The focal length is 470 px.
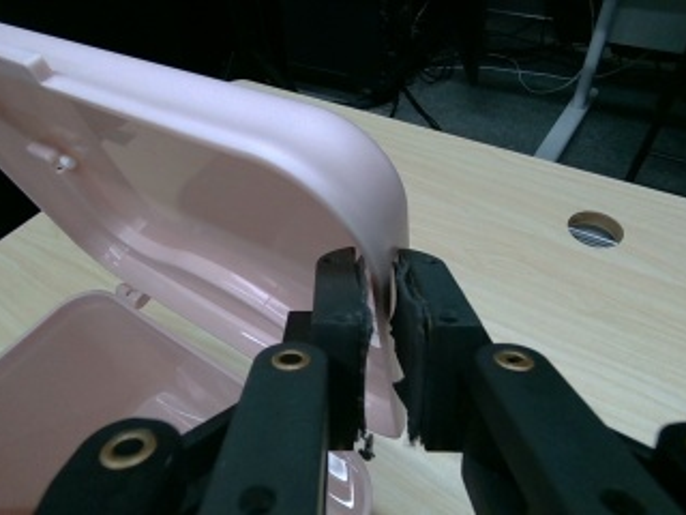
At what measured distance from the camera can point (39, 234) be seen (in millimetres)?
516

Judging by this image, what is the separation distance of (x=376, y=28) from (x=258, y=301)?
1500mm

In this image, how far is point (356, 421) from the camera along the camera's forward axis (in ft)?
0.255

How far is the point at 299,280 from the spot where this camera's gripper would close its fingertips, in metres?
0.087

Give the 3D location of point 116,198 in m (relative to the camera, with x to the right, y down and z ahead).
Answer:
(-0.111, -0.029, 0.227)

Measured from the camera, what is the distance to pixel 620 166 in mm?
1443

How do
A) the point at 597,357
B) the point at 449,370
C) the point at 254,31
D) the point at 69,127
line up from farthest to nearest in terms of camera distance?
1. the point at 254,31
2. the point at 597,357
3. the point at 69,127
4. the point at 449,370

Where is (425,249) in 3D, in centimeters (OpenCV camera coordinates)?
(8.0, -0.7, 45.2)

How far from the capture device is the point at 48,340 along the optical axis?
274 millimetres

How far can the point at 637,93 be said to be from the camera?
1.696 m

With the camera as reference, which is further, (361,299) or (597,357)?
(597,357)

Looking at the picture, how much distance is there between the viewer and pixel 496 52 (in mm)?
1933

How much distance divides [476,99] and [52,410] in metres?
1.770

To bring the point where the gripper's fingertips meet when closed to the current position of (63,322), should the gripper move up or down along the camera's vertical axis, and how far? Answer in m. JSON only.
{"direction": "down", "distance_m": 0.033}

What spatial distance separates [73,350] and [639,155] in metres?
1.327

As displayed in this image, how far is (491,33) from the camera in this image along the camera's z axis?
80.63 inches

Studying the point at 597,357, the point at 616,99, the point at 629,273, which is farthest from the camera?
the point at 616,99

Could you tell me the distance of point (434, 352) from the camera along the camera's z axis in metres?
0.076

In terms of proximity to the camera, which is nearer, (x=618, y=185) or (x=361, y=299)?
(x=361, y=299)

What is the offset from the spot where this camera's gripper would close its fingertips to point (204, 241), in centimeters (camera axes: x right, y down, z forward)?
(-7.2, -1.4, 10.6)

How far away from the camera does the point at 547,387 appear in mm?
64

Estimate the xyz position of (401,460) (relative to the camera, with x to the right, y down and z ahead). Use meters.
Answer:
(0.041, 0.141, 0.325)

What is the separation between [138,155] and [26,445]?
0.715 ft

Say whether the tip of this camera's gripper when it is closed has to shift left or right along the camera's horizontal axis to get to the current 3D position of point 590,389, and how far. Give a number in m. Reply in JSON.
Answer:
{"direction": "right", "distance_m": 0.177}

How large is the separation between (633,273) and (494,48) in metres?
1.824

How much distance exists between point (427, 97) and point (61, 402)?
5.733 ft

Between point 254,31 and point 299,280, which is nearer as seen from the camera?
point 299,280
